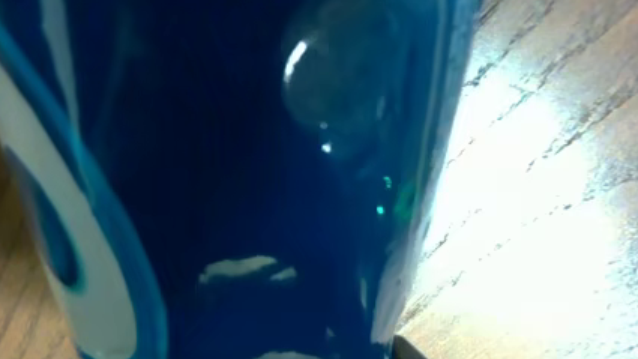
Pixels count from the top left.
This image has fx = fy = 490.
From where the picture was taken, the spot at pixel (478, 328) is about 10.2 cm away.
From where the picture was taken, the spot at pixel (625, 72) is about 7.4 cm away.
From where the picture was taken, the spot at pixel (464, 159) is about 8.0 cm away.
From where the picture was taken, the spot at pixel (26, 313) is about 9.3 cm away.
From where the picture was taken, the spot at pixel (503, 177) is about 8.2 cm away.
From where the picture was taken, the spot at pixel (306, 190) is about 6.2 cm away.
